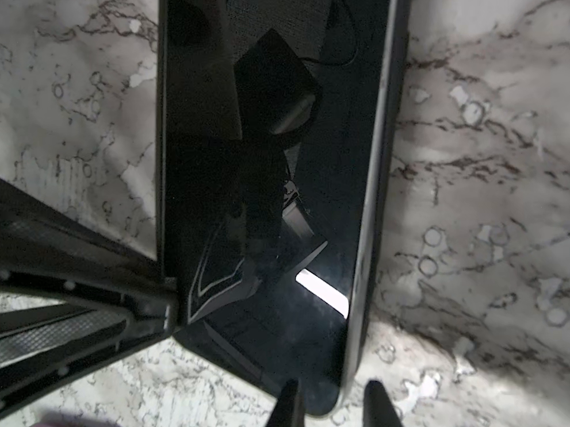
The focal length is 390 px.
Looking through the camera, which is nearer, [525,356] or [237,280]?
[525,356]

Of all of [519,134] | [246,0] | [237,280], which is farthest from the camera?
[237,280]

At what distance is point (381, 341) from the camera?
0.117 m

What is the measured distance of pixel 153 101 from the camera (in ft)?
0.455

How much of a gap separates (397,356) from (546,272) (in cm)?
4.8

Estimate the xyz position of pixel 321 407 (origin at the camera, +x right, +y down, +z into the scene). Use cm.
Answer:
(1.2, 5.8, 12.9)

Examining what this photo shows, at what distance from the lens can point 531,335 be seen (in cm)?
9.5

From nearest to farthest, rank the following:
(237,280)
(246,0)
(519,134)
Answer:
(519,134), (246,0), (237,280)

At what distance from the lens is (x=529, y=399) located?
99mm

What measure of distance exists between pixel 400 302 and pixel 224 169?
6.5 centimetres

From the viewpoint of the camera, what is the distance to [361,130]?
0.328 feet

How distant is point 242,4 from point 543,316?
11.2 cm

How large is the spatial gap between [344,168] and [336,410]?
0.074 metres

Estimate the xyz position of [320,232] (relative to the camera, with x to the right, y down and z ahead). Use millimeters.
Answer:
(11, 5, 113)

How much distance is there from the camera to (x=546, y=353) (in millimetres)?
94

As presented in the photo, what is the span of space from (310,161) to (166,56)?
54 millimetres

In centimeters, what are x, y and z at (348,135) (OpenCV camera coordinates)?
(1.8, -2.0, 10.2)

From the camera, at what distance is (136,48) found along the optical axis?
0.137 m

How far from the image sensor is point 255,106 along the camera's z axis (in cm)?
11.3

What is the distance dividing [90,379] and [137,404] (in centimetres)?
2.9

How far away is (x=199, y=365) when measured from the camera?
158 mm

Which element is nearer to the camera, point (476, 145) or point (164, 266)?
point (476, 145)

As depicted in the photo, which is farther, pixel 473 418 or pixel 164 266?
pixel 164 266
